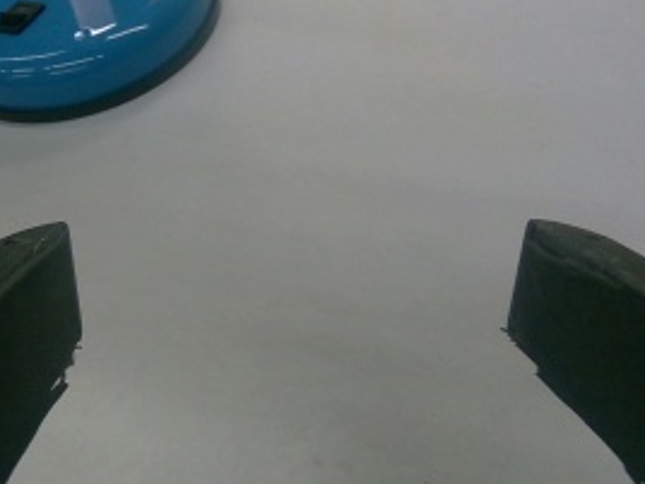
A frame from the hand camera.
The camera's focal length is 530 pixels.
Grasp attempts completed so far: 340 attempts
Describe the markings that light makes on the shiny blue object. white streaks of reflection
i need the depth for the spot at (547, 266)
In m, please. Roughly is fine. 0.09 m
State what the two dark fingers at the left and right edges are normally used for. gripping and holding objects
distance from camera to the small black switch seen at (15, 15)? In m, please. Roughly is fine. 0.21 m
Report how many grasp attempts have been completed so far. 340 attempts
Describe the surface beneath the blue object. It is a plain, smooth, light grey surface.
